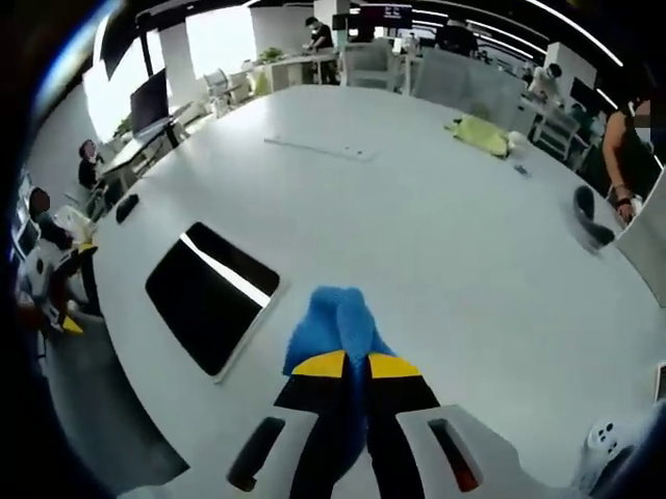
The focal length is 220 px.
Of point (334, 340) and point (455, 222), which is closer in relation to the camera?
point (334, 340)

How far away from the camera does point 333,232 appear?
307mm

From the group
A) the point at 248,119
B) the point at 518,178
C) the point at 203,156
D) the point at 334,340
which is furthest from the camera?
the point at 248,119

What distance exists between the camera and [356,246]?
0.959 feet

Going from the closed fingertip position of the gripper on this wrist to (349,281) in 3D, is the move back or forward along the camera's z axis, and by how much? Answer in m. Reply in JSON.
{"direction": "forward", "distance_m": 0.136}

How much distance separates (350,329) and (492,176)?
1.596ft

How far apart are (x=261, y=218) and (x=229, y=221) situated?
61 mm

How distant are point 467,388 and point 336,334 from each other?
188mm

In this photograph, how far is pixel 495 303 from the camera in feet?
0.780

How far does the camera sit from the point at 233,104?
3.139m

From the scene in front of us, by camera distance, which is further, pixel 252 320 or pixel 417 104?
pixel 417 104

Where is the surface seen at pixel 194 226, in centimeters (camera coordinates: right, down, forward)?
(-27.1, -4.9, 32.0)

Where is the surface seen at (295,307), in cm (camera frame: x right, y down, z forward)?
(-6.0, 6.2, 24.6)

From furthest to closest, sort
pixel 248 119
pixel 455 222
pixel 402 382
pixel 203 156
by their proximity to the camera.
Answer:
pixel 248 119 → pixel 203 156 → pixel 455 222 → pixel 402 382

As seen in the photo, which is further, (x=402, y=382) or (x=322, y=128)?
(x=322, y=128)

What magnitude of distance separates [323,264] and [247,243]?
0.122 m

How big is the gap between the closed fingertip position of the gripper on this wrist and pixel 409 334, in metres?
0.119

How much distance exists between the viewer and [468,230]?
0.307 meters

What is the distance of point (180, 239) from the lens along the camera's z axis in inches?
11.99

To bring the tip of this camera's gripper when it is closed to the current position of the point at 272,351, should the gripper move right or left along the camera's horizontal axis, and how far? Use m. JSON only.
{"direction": "left", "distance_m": 0.094}

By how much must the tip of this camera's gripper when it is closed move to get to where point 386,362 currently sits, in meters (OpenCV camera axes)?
(0.009, -0.001, -0.028)

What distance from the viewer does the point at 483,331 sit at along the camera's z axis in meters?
0.219

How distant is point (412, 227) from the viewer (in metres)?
0.310

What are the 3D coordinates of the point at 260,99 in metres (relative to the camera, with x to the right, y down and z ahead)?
(-0.403, -0.726, 0.783)

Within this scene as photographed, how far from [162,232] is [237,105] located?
4389mm

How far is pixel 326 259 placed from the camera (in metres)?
0.282

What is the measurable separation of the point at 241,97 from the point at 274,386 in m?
4.846
